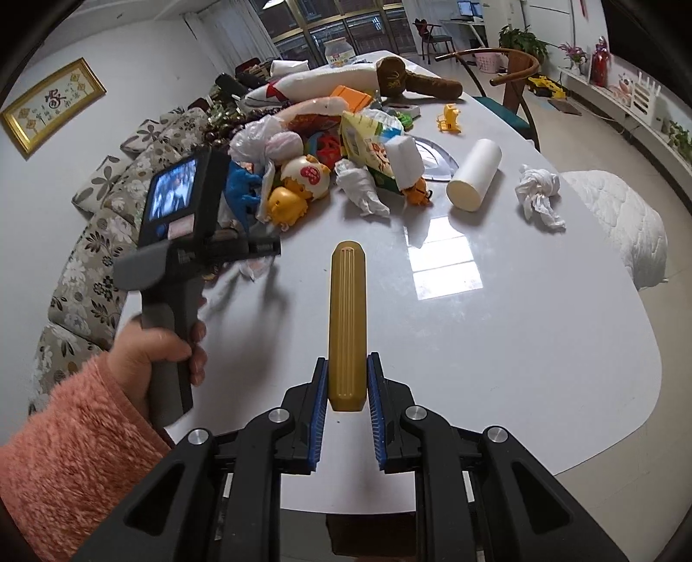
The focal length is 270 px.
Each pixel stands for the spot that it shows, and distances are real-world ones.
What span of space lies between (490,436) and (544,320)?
167mm

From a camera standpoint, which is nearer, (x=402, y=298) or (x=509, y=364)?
(x=509, y=364)

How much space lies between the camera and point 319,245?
289mm

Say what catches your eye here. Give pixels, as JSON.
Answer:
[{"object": "floral sofa", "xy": [100, 242]}]

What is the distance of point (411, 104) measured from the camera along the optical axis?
16.17 inches

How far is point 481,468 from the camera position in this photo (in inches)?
2.25

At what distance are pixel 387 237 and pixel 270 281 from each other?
136 millimetres

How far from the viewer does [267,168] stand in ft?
0.99

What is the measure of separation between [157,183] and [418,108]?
1.392 ft

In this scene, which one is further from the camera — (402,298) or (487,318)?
(402,298)

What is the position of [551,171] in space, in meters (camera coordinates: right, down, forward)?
(0.261, -0.167, 0.238)

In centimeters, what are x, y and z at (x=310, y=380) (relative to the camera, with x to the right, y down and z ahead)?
(-3.2, 6.8, 21.8)

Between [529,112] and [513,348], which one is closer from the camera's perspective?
[513,348]

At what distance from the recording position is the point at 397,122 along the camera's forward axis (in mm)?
301

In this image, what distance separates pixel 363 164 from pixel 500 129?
0.25m

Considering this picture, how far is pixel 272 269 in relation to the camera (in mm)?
296

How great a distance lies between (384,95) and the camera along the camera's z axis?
0.41 meters

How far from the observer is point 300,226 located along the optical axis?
315 millimetres
